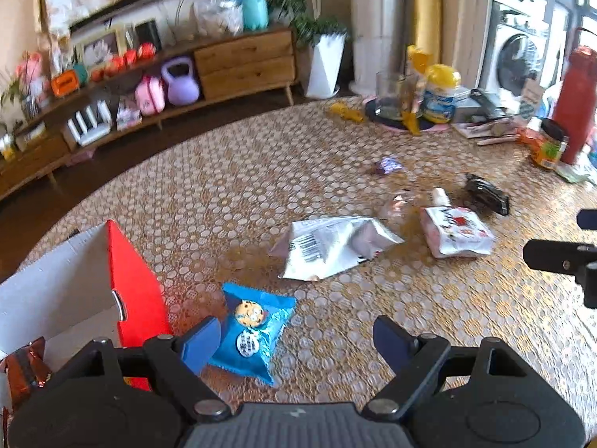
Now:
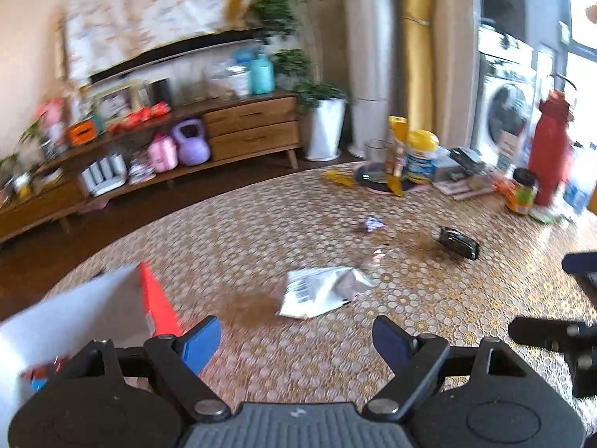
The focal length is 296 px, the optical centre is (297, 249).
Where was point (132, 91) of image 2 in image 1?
[116, 35]
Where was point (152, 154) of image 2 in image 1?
[139, 97]
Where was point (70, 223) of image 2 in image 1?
[56, 177]
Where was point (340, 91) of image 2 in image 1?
[341, 26]
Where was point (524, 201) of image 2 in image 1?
[550, 155]
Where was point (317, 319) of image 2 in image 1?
[328, 281]
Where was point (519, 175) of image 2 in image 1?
[547, 126]
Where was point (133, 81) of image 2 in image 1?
[116, 25]
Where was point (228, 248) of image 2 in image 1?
[219, 192]
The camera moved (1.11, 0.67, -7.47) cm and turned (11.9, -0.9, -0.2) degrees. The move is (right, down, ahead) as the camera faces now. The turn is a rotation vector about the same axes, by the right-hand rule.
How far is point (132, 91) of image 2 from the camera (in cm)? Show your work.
Same point in image 1: (116, 35)
Lens distortion: too large to triangulate
Depth ≈ 142.8 cm
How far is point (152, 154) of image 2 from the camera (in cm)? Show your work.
Same point in image 1: (139, 97)
Lens distortion: too large to triangulate
Depth ≈ 145.7 cm
